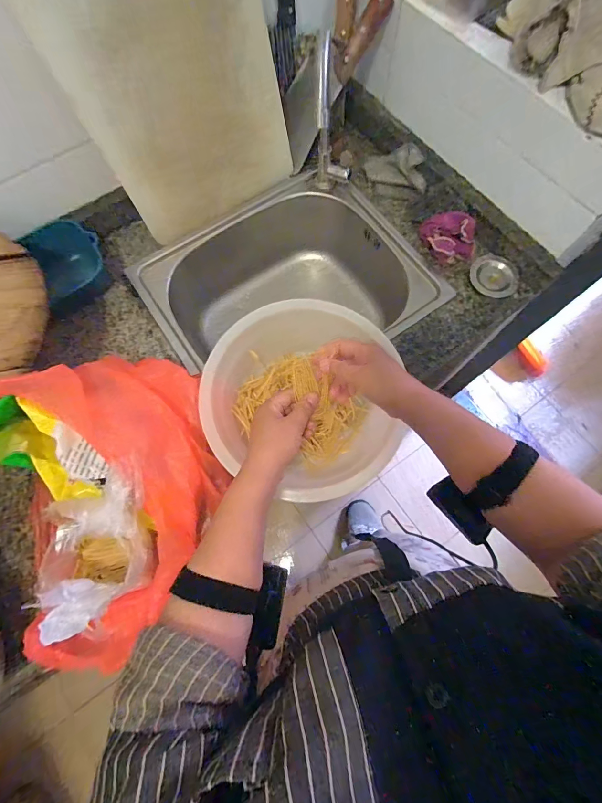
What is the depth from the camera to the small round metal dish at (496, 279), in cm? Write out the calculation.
Edges: (469, 277), (518, 277)
Real size across the view ≈ 8.8 cm
Size in the image = 518 − 469 = 49 px
Focal length ≈ 350 px
Distance from the camera = focal length × real size / size in the image = 350 × 8.8 / 49 = 62.9 cm
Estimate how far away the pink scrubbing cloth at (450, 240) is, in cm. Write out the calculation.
Edges: (419, 236), (475, 236)
Real size across the view ≈ 9.8 cm
Size in the image = 475 − 419 = 56 px
Distance from the camera = focal length × real size / size in the image = 350 × 9.8 / 56 = 61.3 cm
